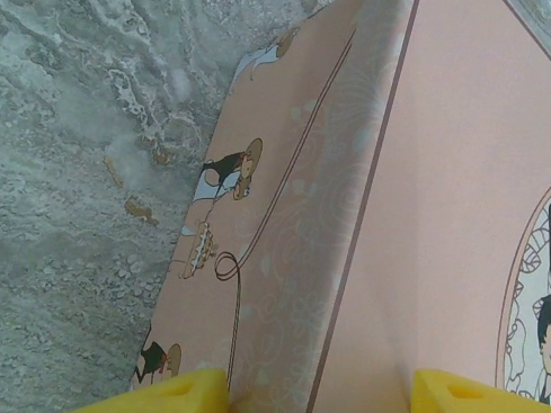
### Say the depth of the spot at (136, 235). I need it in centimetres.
14.5 cm

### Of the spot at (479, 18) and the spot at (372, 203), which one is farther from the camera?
the spot at (479, 18)

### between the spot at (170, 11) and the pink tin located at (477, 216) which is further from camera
the spot at (170, 11)

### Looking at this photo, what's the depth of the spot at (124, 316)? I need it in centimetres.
14.2 cm

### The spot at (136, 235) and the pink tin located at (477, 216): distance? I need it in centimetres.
10.3 cm

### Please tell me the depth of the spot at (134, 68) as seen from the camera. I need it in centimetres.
14.7 cm

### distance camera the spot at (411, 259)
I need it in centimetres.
9.6 cm

